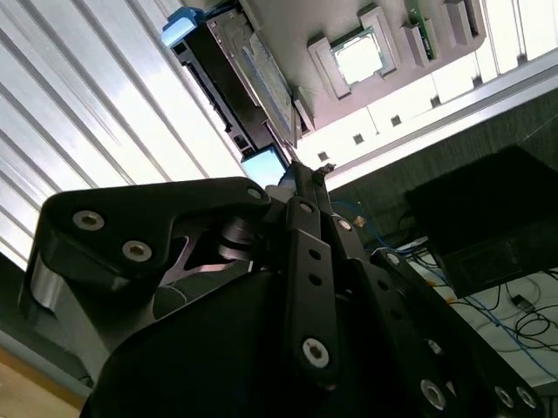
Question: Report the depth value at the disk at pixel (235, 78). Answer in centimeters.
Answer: 17.0 cm

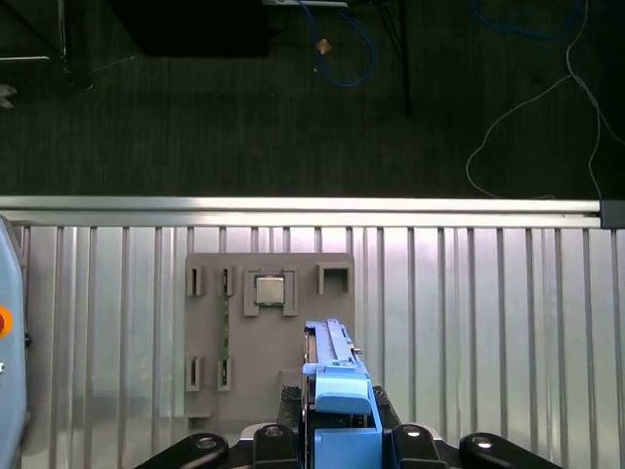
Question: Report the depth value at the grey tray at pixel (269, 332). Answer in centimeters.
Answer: 46.9 cm

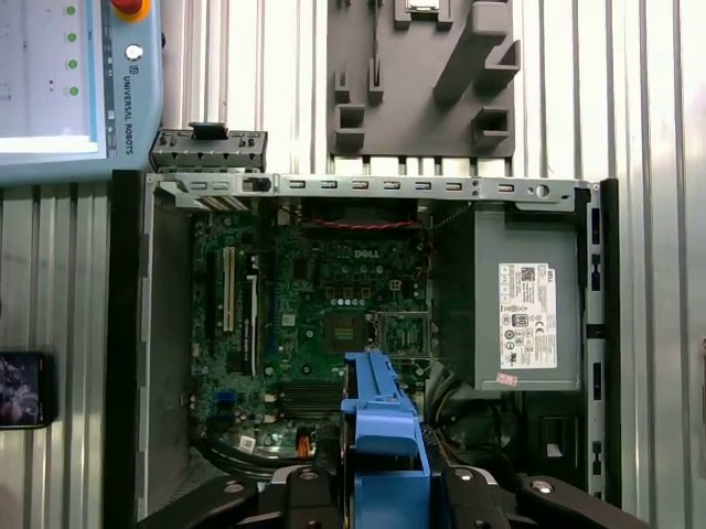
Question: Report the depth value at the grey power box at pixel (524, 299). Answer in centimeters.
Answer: 32.1 cm

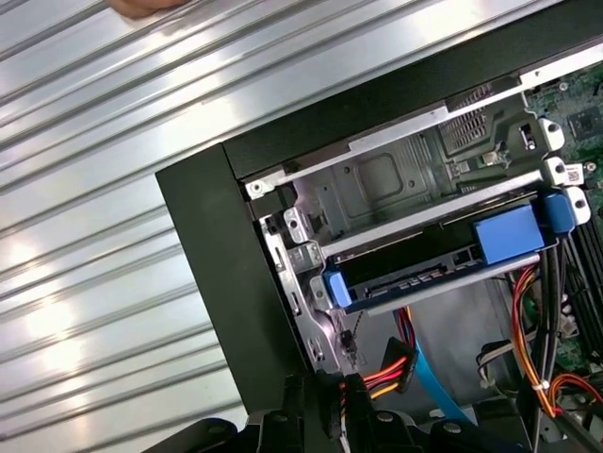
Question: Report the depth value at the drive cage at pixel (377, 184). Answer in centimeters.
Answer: 32.7 cm

